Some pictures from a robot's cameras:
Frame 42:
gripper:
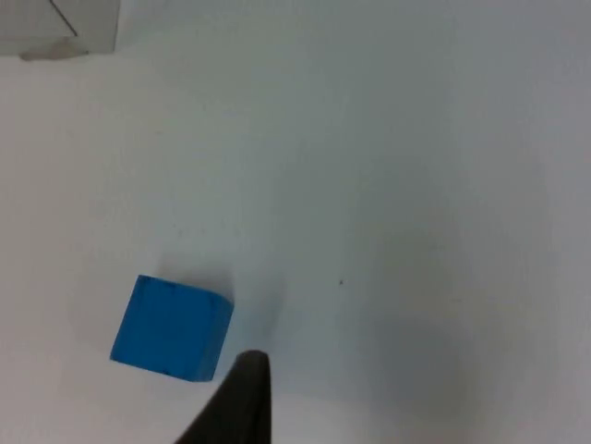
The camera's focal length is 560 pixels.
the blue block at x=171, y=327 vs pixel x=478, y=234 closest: the blue block at x=171, y=327
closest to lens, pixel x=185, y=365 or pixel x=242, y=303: pixel x=185, y=365
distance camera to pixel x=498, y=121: 37.5 cm
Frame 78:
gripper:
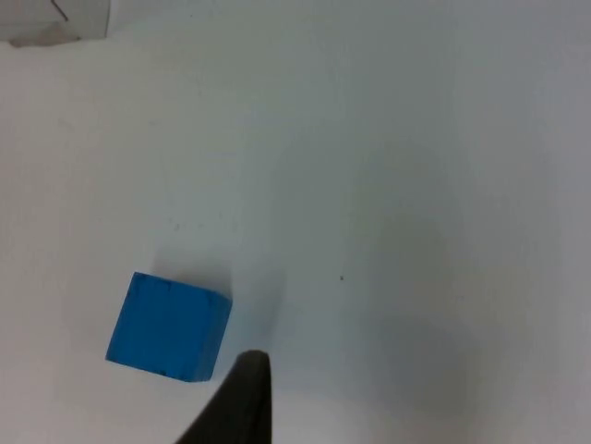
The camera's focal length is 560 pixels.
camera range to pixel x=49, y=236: 37.1 cm
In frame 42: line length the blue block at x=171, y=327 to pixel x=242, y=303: 6.0 cm
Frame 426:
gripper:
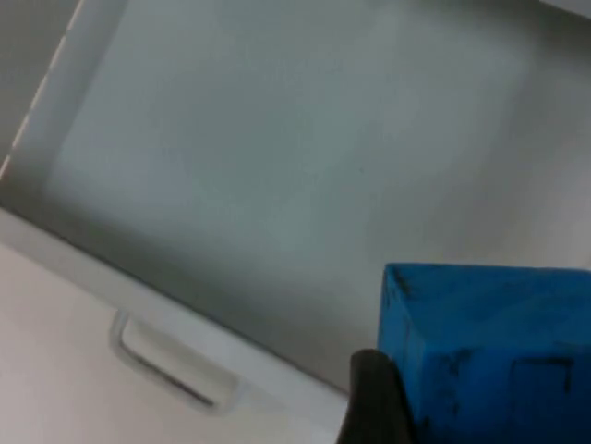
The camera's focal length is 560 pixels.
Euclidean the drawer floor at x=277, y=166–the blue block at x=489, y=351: 22.1 cm
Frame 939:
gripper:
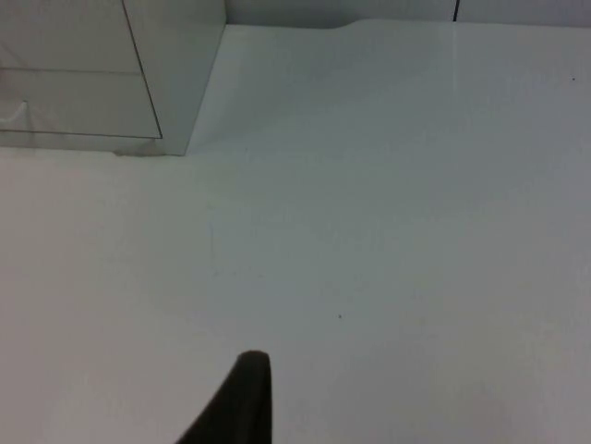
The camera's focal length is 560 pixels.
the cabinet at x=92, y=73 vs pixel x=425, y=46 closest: the cabinet at x=92, y=73
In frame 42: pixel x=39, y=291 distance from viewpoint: 37.0 cm
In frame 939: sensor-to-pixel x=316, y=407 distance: 39.3 cm
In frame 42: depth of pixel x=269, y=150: 38.5 cm
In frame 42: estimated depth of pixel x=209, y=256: 36.6 cm
